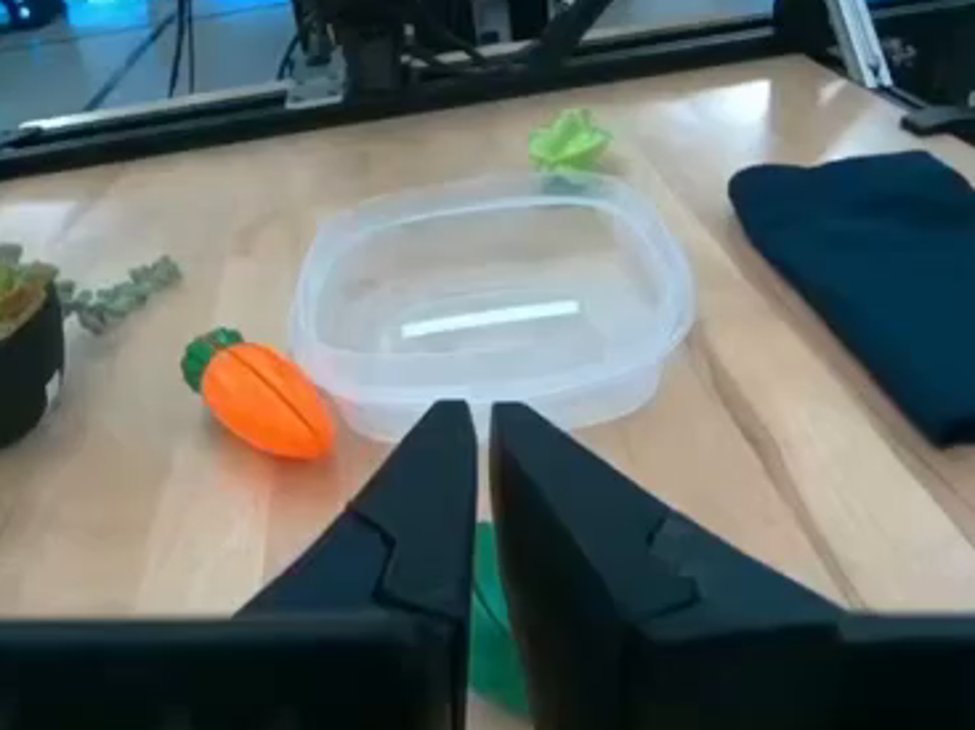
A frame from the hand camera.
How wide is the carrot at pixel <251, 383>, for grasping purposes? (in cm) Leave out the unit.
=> 4
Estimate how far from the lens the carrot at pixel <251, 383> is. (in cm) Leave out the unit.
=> 36
